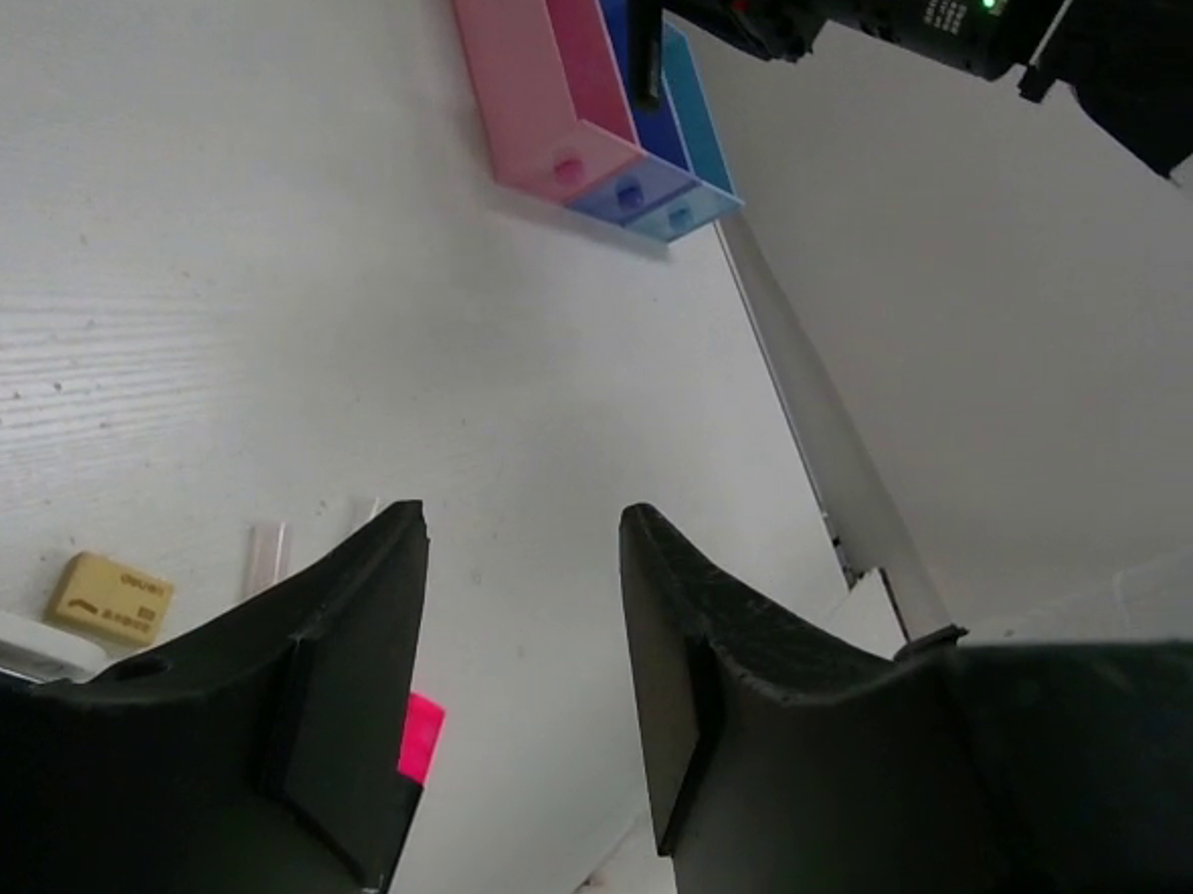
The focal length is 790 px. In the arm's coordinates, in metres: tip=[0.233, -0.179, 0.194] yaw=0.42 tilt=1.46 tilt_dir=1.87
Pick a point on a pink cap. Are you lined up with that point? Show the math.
Pink cap: pixel (423, 737)
Where the gripper would land if lowered vertically: (119, 671)
Offset right in the picture ≈ 0.121 m
Offset up in the picture ≈ -0.009 m
Picture right, in the arm's axes = (cos(yaw), sin(yaw)) = (cos(0.42), sin(0.42)) = (0.913, 0.408)
Picture up, in the arm's axes = (-sin(yaw), cos(yaw)) = (-0.408, 0.913)
Move = offset right * picture right + offset up * picture up = 0.121 * (0.913, 0.408) + (-0.009) * (-0.408, 0.913) = (0.114, 0.041) m
New position = tip + move = (0.233, -0.179) + (0.114, 0.041) = (0.347, -0.138) m
Distance to move = sqrt(0.114^2 + 0.041^2) = 0.121 m
Lined up (within 0.02 m)? 0.121 >= 0.02, so no
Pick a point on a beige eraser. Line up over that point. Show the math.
Beige eraser: pixel (110, 595)
Where the gripper would land if lowered vertically: (119, 671)
Offset right in the picture ≈ -0.013 m
Offset up in the picture ≈ 0.020 m
Picture right, in the arm's axes = (cos(yaw), sin(yaw)) = (cos(0.42), sin(0.42)) = (0.913, 0.408)
Picture up, in the arm's axes = (-sin(yaw), cos(yaw)) = (-0.408, 0.913)
Move = offset right * picture right + offset up * picture up = -0.013 * (0.913, 0.408) + 0.020 * (-0.408, 0.913) = (-0.020, 0.013) m
New position = tip + move = (0.233, -0.179) + (-0.020, 0.013) = (0.213, -0.166) m
Distance to move = sqrt((-0.020)^2 + 0.013^2) = 0.024 m
Lined up before the move (within 0.02 m)? 0.024 >= 0.02, so no
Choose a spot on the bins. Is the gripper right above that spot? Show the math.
Bins: pixel (536, 55)
Where the gripper would land if lowered vertically: (119, 671)
Offset right in the picture ≈ 0.129 m
Offset up in the picture ≈ 0.394 m
Picture right, in the arm's axes = (cos(yaw), sin(yaw)) = (cos(0.42), sin(0.42)) = (0.913, 0.408)
Picture up, in the arm's axes = (-sin(yaw), cos(yaw)) = (-0.408, 0.913)
Move = offset right * picture right + offset up * picture up = 0.129 * (0.913, 0.408) + 0.394 * (-0.408, 0.913) = (-0.043, 0.412) m
New position = tip + move = (0.233, -0.179) + (-0.043, 0.412) = (0.190, 0.233) m
Distance to move = sqrt((-0.043)^2 + 0.412^2) = 0.414 m
Lined up (within 0.02 m)? 0.414 >= 0.02, so no
